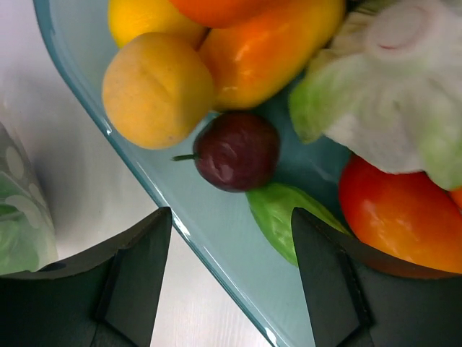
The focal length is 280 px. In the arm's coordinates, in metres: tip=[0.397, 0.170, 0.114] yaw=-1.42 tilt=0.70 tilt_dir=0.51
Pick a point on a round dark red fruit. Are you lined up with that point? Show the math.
Round dark red fruit: at (236, 148)
Spot straight below the gripper: (252, 188)
Gap right in the picture ~ -0.008 m
Gap up in the picture ~ 0.028 m
Picture right, in the arm's axes = (cos(yaw), sin(yaw)) = (cos(-1.42), sin(-1.42)) = (0.150, -0.989)
Picture up, in the arm's axes = (-sin(yaw), cos(yaw)) = (0.989, 0.150)
Move = gap right * picture right + gap up * picture up = -0.008 * (0.150, -0.989) + 0.028 * (0.989, 0.150) = (0.026, 0.012) m
Goal = tip + move = (0.397, 0.170) + (0.026, 0.012) = (0.423, 0.182) m
Distance to move = sqrt(0.026**2 + 0.012**2) = 0.029 m
Lined up (within 0.02 m)? 0.029 >= 0.02, so no
